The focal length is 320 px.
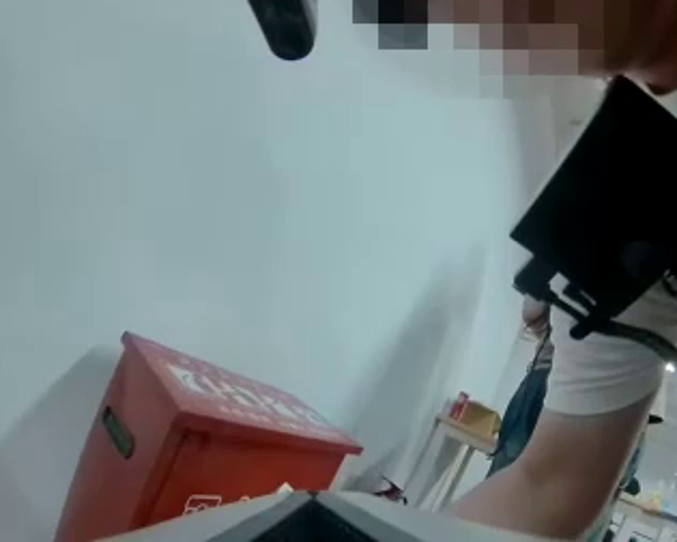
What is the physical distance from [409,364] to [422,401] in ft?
0.867

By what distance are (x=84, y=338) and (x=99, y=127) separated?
0.818 ft

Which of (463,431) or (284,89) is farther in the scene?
(463,431)

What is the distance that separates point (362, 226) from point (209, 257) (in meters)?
0.340

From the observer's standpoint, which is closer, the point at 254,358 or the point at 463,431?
the point at 254,358

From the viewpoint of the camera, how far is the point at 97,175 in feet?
1.077

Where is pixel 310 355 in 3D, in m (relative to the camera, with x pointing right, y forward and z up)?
(-0.056, 0.629, -0.169)

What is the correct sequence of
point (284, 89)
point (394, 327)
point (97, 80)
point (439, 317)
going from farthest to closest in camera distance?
point (439, 317)
point (394, 327)
point (284, 89)
point (97, 80)

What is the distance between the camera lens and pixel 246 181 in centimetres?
47.6

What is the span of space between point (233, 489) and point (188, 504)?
0.169ft

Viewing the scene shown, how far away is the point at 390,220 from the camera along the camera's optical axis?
0.759 meters

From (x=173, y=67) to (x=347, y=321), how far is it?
549mm

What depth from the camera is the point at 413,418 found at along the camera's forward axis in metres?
1.108

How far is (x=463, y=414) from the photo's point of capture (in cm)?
138.8

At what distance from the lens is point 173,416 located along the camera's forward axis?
220mm

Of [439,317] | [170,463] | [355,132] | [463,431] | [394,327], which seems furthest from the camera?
[463,431]

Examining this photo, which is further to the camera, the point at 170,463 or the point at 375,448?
the point at 375,448

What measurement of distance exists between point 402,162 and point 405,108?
0.409ft

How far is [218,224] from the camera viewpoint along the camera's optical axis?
45.1 cm

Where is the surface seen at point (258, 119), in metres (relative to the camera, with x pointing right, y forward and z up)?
(-0.116, 0.477, 0.231)

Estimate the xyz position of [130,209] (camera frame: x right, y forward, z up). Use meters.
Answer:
(-0.250, 0.360, 0.083)

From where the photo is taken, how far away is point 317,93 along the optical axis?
55.0cm

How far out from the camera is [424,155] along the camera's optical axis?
2.703ft
